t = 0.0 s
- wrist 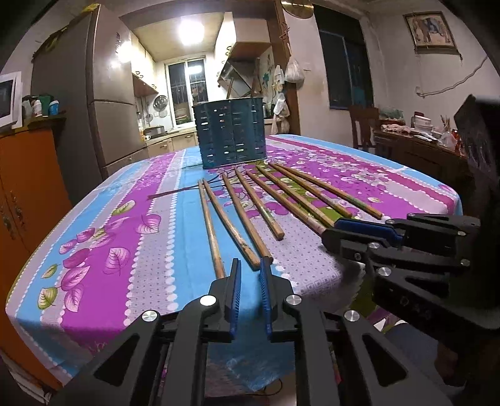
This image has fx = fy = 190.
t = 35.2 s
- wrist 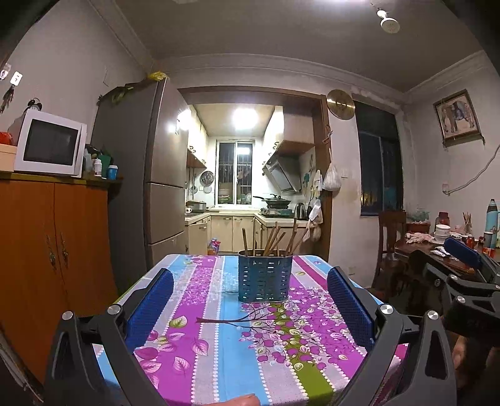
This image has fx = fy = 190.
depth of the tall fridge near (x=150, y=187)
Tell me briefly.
About 0.962m from the camera.
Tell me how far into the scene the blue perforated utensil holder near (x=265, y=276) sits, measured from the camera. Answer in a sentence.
The blue perforated utensil holder near (x=265, y=276) sits about 0.496m away.
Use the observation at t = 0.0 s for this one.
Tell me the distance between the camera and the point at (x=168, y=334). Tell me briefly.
Looks like 0.058m.
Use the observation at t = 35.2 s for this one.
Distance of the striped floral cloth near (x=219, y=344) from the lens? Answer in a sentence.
I'd say 0.322m.
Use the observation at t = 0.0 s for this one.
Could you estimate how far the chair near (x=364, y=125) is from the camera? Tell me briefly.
Looks like 1.645m.
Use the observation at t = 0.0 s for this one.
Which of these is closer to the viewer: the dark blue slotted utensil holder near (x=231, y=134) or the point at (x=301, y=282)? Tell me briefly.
The point at (x=301, y=282).
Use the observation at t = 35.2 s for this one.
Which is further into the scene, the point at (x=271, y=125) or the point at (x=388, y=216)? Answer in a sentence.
The farther one is the point at (x=271, y=125).
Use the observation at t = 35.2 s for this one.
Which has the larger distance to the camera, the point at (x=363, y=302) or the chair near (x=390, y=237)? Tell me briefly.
The chair near (x=390, y=237), by depth.
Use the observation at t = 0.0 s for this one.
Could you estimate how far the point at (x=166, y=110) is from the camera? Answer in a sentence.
It's about 2.957m away.
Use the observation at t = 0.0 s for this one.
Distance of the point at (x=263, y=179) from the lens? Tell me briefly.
Roughly 0.297m.
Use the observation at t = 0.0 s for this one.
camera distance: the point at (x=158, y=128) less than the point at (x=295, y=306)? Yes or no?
No.
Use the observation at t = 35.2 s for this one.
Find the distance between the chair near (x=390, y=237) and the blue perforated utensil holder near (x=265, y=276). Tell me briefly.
Straight line: 1.958m.
